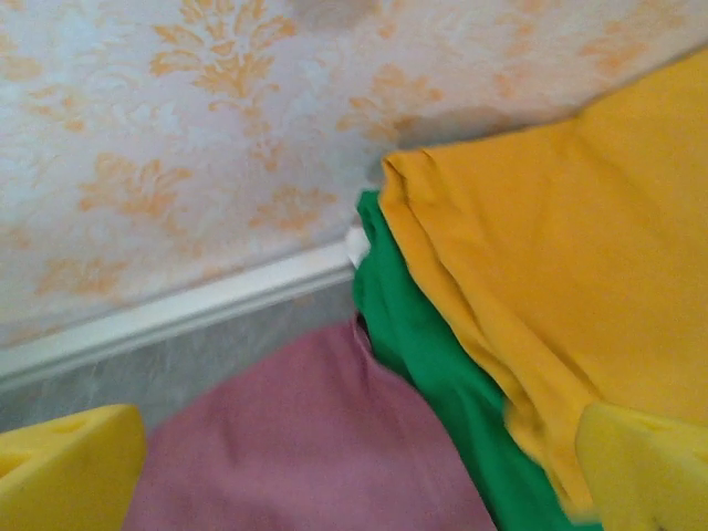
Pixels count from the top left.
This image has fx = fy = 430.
### If the hand keeps moving straight where it points, how far until the fingertips are level with the cloth at (313, 441)? Roughly is fine.
0.12 m

### Please say whether the cloth at (313, 441) lies to the right of the robot's hand.
No

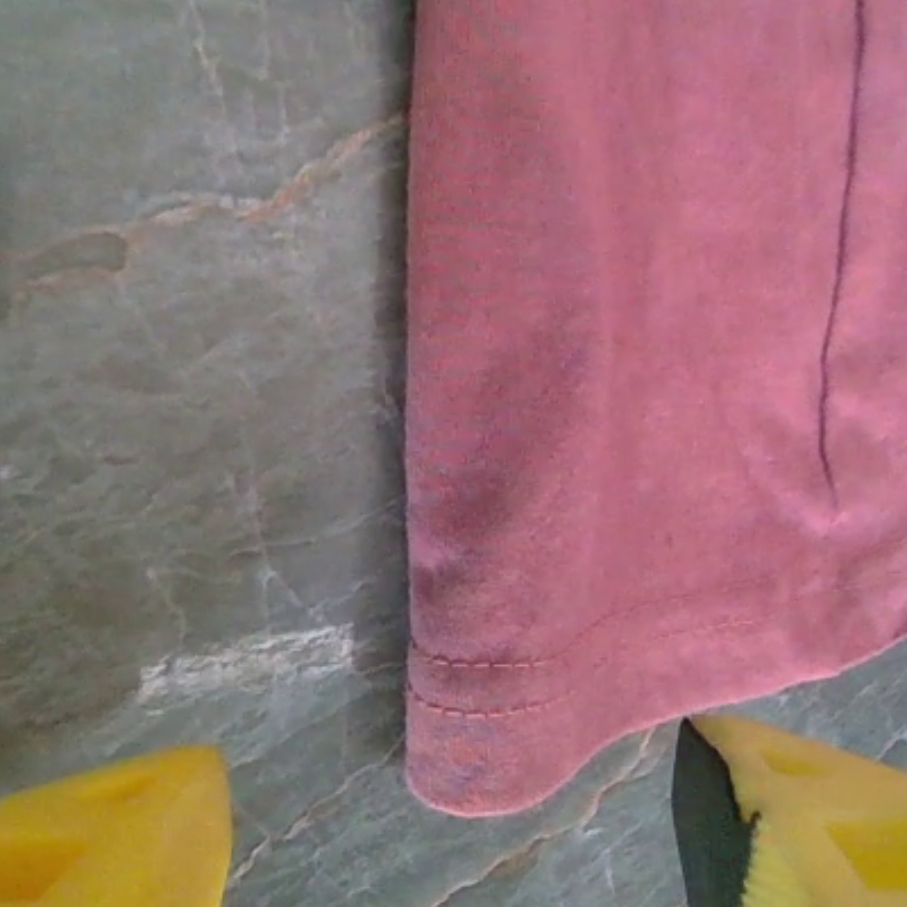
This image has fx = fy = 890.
### If the hand keeps moving straight where it points, how far until the fingertips are level with the maroon cloth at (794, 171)? Roughly is fine.
0.08 m

### Please say whether the maroon cloth lies to the right of the robot's hand.
Yes

